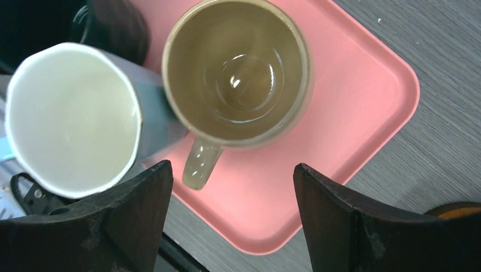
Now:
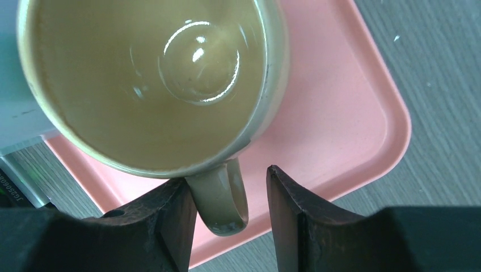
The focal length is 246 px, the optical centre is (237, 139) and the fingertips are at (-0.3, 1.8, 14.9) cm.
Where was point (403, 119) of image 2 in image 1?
[408, 72]
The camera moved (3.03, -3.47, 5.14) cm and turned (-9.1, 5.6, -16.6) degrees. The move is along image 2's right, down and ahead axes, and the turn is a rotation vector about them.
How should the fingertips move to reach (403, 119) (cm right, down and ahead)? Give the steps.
Same point in image 1: (408, 72)
Lens distortion: small
Without the rotation = (408, 72) rotated by (9.1, -5.6, 16.6) degrees = (397, 83)
Shift in y = 83 - 119 = -36 px
Pixels from centre = 83 - 139 = -56 px
Depth = (focal length * move down - pixels from centre * move ahead) / shift = (246 * (-3.47) - (-56) * 5.14) / (-36) = (-853.62 - (-287.84)) / (-36) = -565.78 / (-36) = 15.7 cm
Right of the camera = (x - centre x) * depth / focal length = (403 - 237) * 15.7 / 246 = 10.6 cm
Down from the camera = (y - centre y) * depth / focal length = (119 - 139) * 15.7 / 246 = -1.3 cm
Offset = (right, down, depth) - fingertips = (10.6, -1.3, 15.7) - (-0.3, 1.8, 14.9) = (10.9, -3.1, 0.8) cm
Would the fingertips close on that exact spot? no
